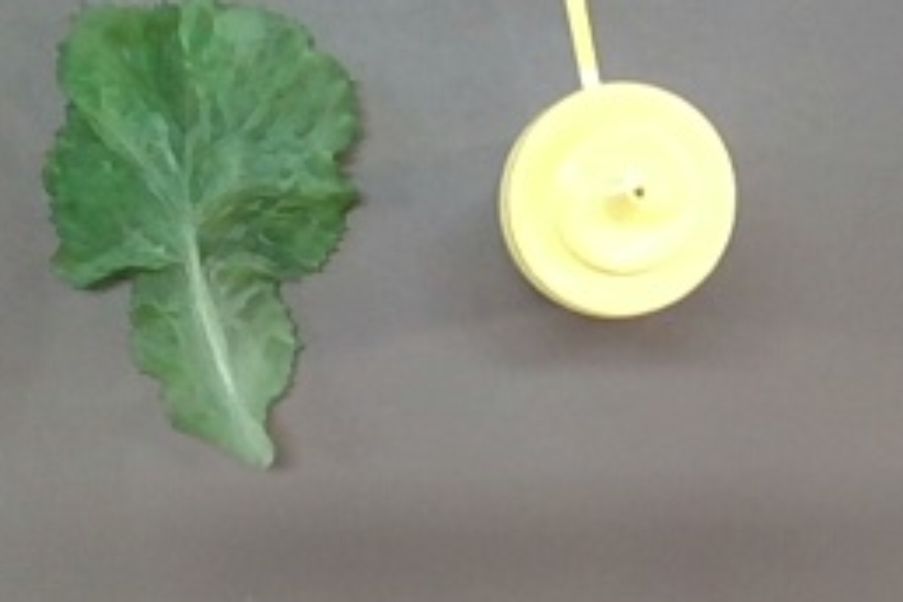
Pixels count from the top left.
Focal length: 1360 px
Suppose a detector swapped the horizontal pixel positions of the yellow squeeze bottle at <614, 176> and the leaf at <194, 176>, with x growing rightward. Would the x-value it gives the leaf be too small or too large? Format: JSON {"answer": "too large"}
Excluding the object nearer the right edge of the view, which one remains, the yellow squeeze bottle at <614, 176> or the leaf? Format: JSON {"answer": "the leaf"}
